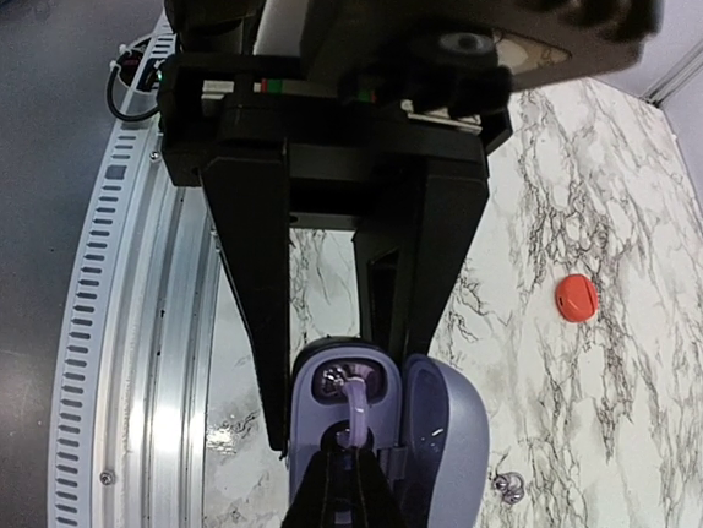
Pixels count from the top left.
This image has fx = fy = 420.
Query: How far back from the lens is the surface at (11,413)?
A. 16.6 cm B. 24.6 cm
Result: B
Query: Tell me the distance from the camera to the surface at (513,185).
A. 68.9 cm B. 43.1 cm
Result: B
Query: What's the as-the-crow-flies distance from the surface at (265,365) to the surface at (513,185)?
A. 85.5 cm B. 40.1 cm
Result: B
